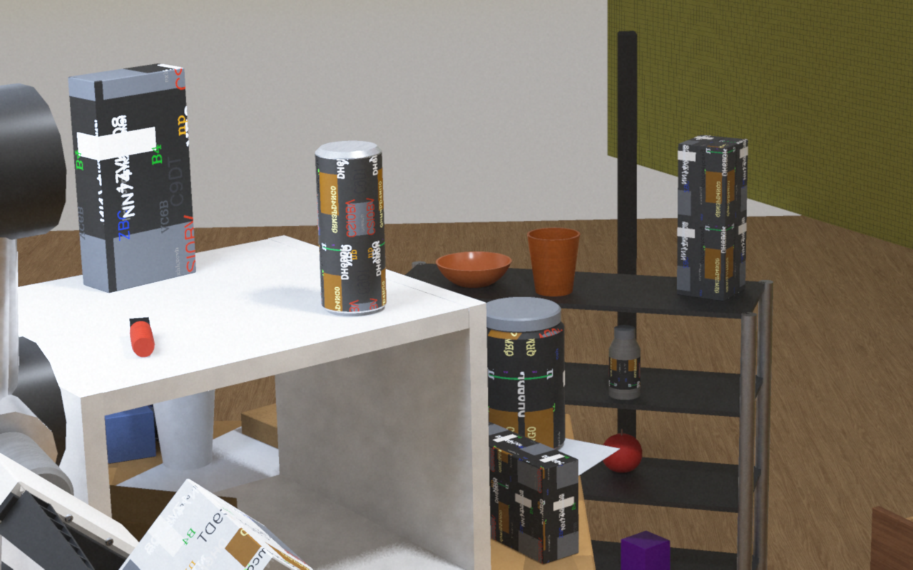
The jar at (526, 368) and the plug at (141, 336): distance, in feet? -> 1.8ft
the box at (133, 176) further from lens than the jar at (526, 368)
(yes/no) -> no
In this picture, how far from the camera is the can at (351, 228), in feet? -> 5.1ft
Is point (324, 449) further away from the camera than point (897, 156)? (yes/no) -> no
Say the depth of the plug at (141, 336). [feet] -> 4.8ft
Is the camera closer to point (98, 474) than to point (467, 255)? (yes/no) -> yes
distance camera point (68, 392)
[feet] -> 4.6ft
